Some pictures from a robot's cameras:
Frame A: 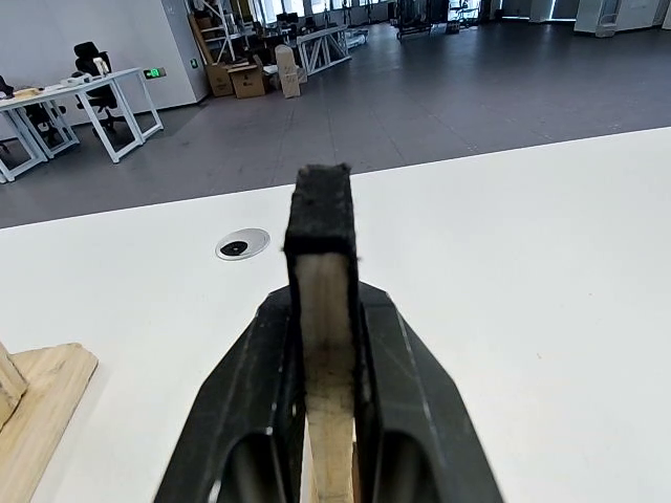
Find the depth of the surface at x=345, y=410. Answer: 7.6 centimeters
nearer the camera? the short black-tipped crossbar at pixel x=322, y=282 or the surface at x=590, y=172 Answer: the short black-tipped crossbar at pixel x=322, y=282
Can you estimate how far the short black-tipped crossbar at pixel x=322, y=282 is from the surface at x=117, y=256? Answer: 38.4 centimeters
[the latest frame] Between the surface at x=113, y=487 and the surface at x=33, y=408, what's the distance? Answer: 7.1 centimeters
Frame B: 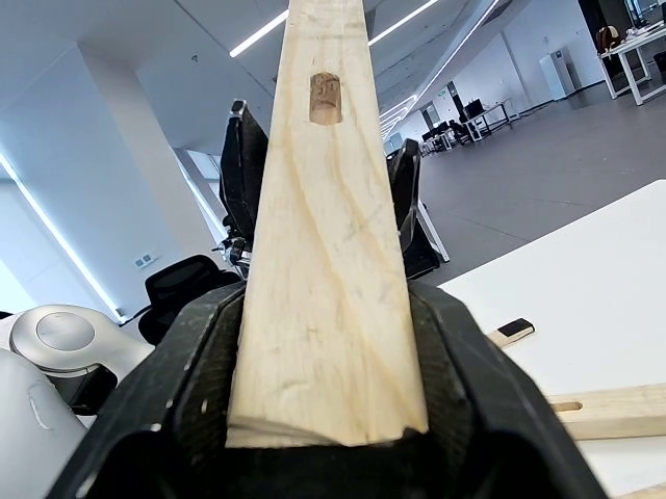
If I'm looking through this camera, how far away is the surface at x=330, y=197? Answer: 9.2 centimeters
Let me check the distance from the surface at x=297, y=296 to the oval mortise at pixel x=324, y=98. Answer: 7.5 centimeters
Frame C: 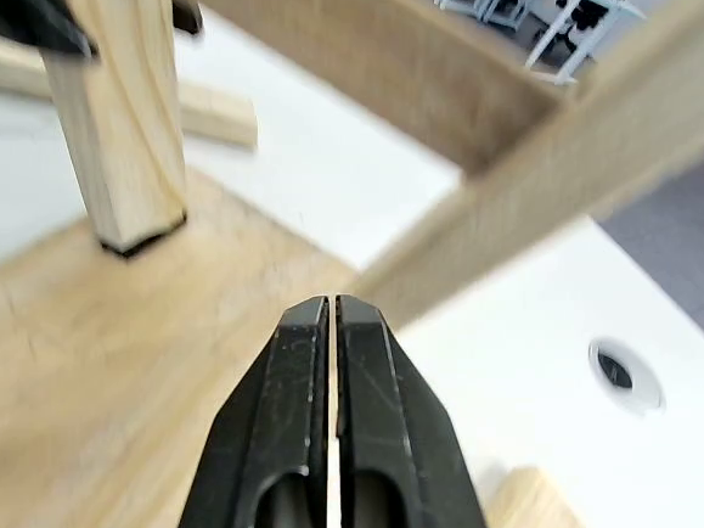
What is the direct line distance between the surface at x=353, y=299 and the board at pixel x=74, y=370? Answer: 11.8 centimeters
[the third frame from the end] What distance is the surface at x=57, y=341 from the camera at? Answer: 26.9 centimeters
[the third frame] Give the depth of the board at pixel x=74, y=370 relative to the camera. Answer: 13.3 centimeters
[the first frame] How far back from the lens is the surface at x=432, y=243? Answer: 29.4 centimeters
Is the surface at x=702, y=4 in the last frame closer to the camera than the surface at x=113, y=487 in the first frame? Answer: yes
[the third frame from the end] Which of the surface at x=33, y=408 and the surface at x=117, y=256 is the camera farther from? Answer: the surface at x=117, y=256
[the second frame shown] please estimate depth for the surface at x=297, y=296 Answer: 7.6 centimeters
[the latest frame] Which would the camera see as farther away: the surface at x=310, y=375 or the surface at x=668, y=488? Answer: the surface at x=668, y=488
